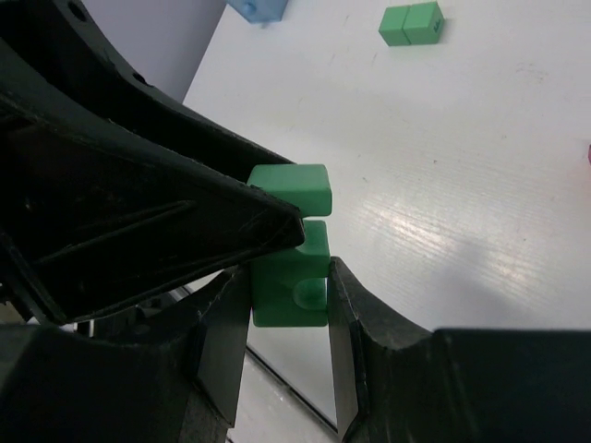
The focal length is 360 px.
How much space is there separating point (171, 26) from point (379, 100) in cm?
46.3

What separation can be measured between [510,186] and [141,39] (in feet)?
2.08

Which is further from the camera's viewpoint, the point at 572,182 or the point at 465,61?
the point at 465,61

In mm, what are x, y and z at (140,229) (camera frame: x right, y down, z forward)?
(-48, 3, 107)

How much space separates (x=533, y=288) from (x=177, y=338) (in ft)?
1.01

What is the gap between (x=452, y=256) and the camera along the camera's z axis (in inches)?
13.09

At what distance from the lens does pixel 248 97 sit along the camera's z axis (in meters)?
0.56

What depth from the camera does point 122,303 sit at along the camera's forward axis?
0.11 meters

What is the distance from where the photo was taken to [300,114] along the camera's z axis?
0.49 metres

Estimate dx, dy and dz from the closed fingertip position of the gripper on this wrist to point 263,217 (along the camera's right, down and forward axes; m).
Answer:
(-0.006, -0.020, -0.037)

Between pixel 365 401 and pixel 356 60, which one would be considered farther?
pixel 356 60

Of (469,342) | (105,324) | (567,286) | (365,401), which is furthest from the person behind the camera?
(105,324)

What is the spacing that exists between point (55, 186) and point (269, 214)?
0.06 m

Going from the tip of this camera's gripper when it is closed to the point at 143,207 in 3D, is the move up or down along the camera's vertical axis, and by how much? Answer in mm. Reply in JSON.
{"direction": "up", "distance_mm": 22}

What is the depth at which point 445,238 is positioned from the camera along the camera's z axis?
339 millimetres

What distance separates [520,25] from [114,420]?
0.43m

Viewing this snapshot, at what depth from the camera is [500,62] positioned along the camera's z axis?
1.135 feet

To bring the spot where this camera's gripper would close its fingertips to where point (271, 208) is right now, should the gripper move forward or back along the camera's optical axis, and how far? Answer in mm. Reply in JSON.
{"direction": "back", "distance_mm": 38}

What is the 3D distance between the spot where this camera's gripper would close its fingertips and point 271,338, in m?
0.31

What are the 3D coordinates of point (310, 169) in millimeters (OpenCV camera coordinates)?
(3, -19, 137)

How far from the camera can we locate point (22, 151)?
9.4 cm

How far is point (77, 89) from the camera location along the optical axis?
13.8cm

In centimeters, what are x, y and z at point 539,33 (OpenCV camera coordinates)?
(21.8, -17.1, 33.1)

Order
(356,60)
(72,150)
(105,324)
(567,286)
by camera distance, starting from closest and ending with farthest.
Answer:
(72,150) < (567,286) < (105,324) < (356,60)

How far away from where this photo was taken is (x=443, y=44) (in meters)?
0.39

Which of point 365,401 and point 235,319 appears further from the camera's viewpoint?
point 235,319

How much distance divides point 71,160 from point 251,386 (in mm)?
391
